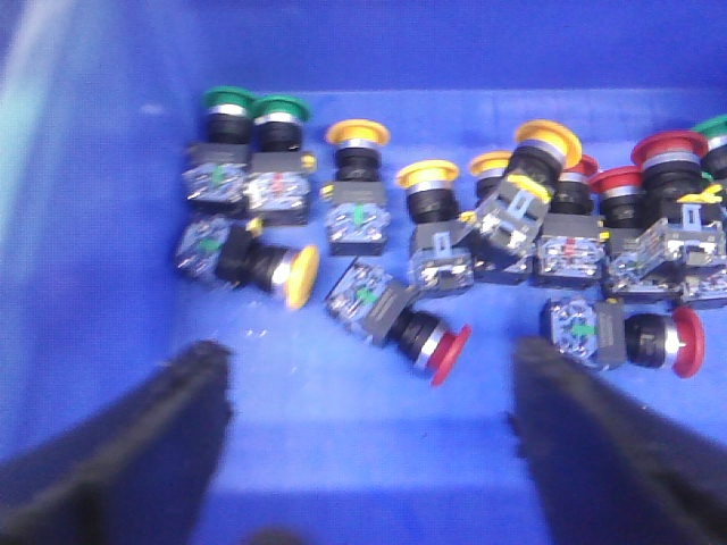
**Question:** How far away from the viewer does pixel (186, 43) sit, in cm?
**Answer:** Around 32.6 centimetres.

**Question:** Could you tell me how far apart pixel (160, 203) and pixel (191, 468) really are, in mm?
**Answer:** Around 228 millimetres.

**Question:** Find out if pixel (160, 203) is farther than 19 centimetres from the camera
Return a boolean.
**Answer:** True

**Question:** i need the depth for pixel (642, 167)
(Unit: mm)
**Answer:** Around 327 millimetres.

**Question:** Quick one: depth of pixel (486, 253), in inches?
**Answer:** Around 12.1 inches.

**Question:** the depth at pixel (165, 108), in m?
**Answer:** Around 0.308 metres.

